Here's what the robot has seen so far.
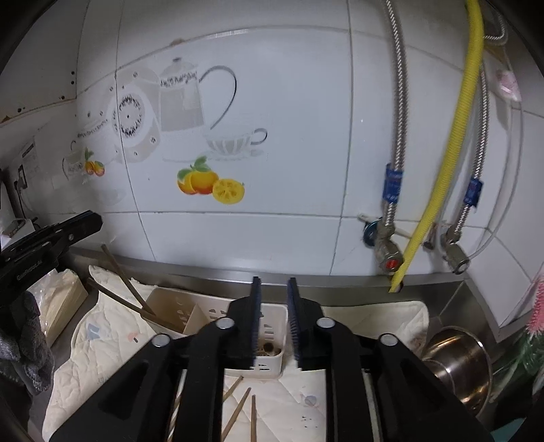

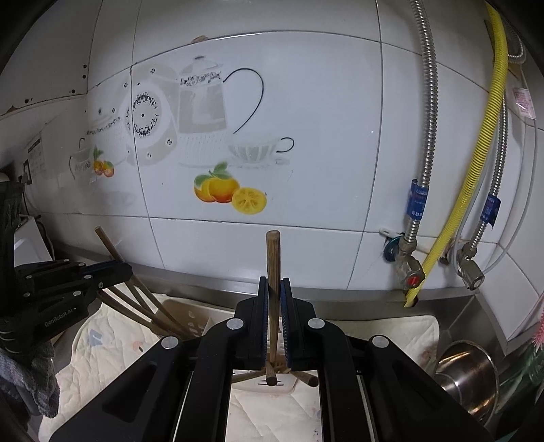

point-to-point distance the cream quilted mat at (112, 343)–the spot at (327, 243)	18.2 in
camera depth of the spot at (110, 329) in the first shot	12.7 in
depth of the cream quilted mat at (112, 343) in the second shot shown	11.5 in
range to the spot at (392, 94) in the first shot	7.1 in
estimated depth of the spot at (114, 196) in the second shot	11.6 in
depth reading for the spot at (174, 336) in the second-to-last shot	8.6 in
